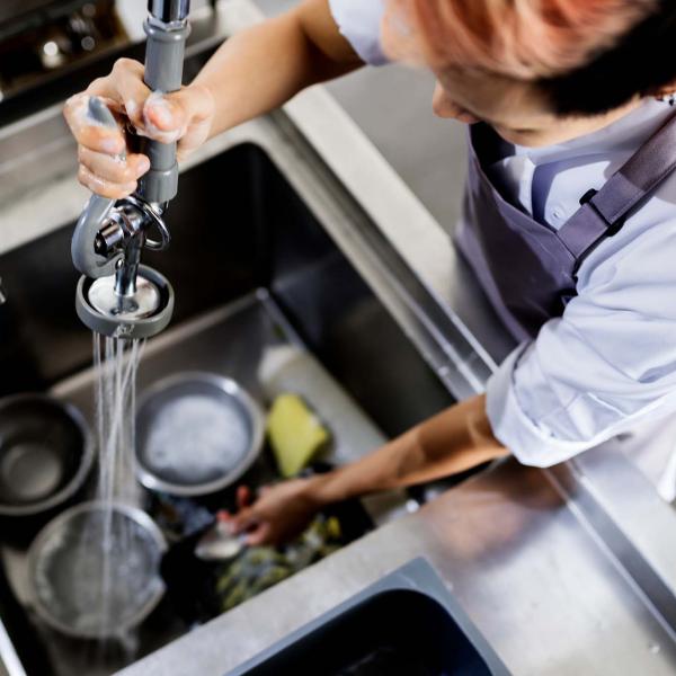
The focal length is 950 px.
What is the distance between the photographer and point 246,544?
48.5 inches

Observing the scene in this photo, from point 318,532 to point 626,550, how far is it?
0.42 meters

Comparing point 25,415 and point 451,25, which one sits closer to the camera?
point 451,25

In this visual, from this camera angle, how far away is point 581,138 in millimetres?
831

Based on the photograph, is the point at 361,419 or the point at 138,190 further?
the point at 361,419

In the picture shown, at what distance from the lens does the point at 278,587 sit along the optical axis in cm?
95

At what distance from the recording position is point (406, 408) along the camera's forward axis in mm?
1312

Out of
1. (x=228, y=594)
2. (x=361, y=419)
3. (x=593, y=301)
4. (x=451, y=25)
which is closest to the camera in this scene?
(x=451, y=25)

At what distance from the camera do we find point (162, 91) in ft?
2.15

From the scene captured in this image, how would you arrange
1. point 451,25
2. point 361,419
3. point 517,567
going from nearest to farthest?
point 451,25 → point 517,567 → point 361,419

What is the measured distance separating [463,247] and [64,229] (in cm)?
50

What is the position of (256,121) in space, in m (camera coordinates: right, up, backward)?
(-0.11, 0.30, -1.31)

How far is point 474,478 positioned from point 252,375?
1.70ft

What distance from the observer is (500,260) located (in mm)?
1046

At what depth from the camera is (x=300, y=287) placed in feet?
4.66

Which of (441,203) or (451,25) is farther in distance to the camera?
(441,203)

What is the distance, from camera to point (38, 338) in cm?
134

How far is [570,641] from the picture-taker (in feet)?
3.15

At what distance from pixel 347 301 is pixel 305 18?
1.33 feet

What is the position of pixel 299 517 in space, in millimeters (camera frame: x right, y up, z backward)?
(-50, -233, -1228)

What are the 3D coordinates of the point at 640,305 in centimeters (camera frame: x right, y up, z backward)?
(25, 3, -78)

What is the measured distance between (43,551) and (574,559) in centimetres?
69

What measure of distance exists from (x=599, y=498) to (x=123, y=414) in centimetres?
66
